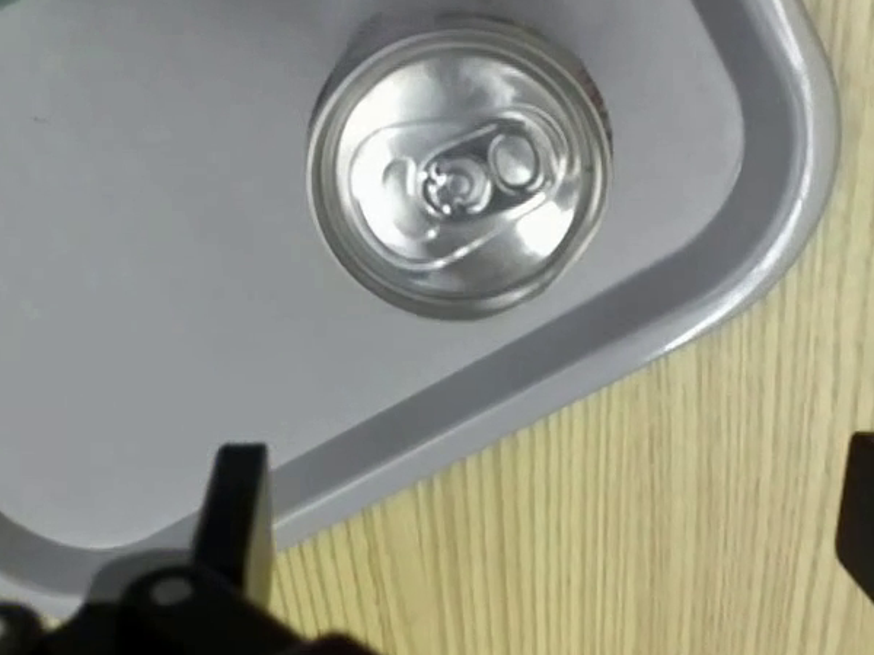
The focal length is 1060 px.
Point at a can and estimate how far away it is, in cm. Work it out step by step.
Pixel: (459, 130)
Endpoints: (314, 211), (584, 68)
Span in the image = sqrt((584 - 314)^2 + (211 - 68)^2) = 306 px
Actual span: about 5.4 cm
Distance = focal length * actual span / span in the image = 1060 * 5.4 / 306 = 18.7 cm
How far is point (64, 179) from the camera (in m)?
0.306
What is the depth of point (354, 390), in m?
0.331
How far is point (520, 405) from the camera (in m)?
0.313
